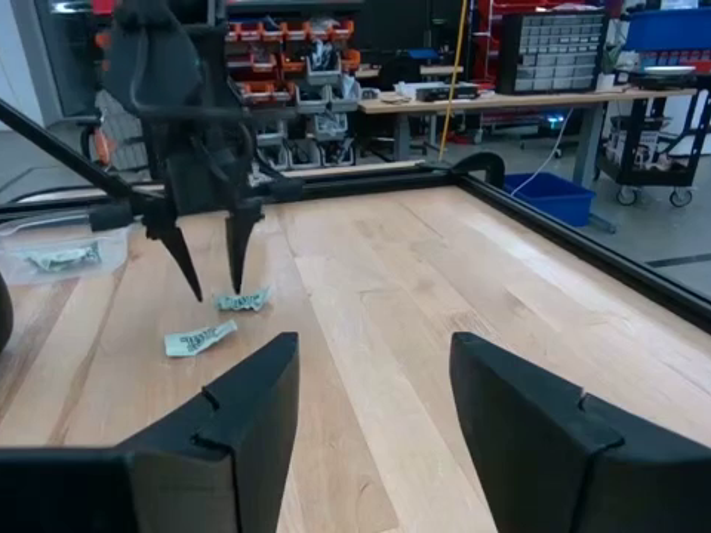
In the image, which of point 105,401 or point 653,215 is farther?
point 653,215

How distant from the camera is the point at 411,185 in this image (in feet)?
2.544

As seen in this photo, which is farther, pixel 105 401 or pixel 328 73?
pixel 328 73

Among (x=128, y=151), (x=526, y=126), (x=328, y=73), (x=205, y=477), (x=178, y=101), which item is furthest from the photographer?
(x=526, y=126)

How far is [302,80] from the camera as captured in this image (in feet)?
7.313

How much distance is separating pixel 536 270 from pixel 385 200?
0.277 metres

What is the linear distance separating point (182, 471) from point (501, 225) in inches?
24.28

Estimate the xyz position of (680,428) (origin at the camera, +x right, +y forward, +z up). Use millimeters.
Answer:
(201, 308, -101)

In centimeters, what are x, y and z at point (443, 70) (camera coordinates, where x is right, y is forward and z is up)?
(62.2, 346.3, 140.2)

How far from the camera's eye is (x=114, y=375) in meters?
0.355

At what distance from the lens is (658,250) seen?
2519 mm

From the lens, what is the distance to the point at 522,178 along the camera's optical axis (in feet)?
10.021

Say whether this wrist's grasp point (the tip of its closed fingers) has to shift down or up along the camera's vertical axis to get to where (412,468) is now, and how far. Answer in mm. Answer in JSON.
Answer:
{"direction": "down", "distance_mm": 99}

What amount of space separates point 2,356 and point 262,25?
2097 mm

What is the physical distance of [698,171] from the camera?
12.378 ft

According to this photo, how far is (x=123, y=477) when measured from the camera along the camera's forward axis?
0.034 m

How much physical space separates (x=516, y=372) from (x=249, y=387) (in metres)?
0.045

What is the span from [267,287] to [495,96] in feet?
7.795

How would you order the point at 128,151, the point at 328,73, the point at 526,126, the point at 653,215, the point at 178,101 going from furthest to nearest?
1. the point at 526,126
2. the point at 653,215
3. the point at 128,151
4. the point at 328,73
5. the point at 178,101

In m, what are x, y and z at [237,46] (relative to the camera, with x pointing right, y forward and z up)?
(-0.533, 2.126, 0.991)

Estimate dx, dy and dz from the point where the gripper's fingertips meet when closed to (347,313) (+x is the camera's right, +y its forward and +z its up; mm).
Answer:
(-12, 326, -23)

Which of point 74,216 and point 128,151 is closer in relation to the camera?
point 74,216

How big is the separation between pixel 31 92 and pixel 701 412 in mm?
5729

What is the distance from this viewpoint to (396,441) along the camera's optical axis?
29.8 centimetres

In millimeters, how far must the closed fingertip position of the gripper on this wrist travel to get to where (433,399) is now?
241

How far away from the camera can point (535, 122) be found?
462.0 cm

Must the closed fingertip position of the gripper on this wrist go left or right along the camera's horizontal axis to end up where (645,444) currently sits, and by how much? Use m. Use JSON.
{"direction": "right", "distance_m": 0.032}
